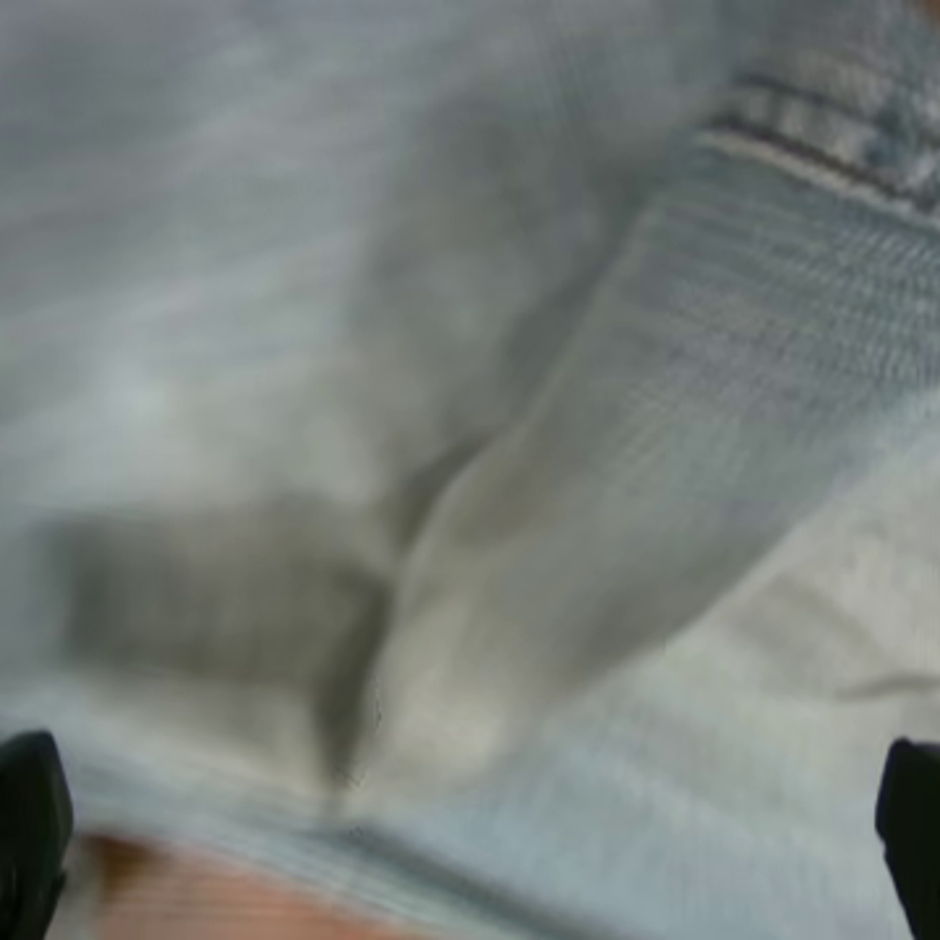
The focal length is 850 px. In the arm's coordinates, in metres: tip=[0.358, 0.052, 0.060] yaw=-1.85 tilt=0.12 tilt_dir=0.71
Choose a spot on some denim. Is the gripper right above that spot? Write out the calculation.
Denim: at (489, 419)
Going straight down, the gripper lands at: (530, 512)
Offset right in the picture: about -0.008 m
Offset up in the picture: about 0.018 m
Picture right, in the arm's axes = (cos(yaw), sin(yaw)) = (cos(-1.85), sin(-1.85)) = (-0.276, -0.961)
Picture up, in the arm's axes = (-sin(yaw), cos(yaw)) = (0.961, -0.276)
Move = offset right * picture right + offset up * picture up = -0.008 * (-0.276, -0.961) + 0.018 * (0.961, -0.276) = (0.020, 0.003) m
Goal = tip + move = (0.358, 0.052) + (0.020, 0.003) = (0.378, 0.055) m
Length of the move = sqrt(0.020^2 + 0.003^2) = 0.02022 m
Lined up (within 0.02 m)? 0.02022 >= 0.02, so no
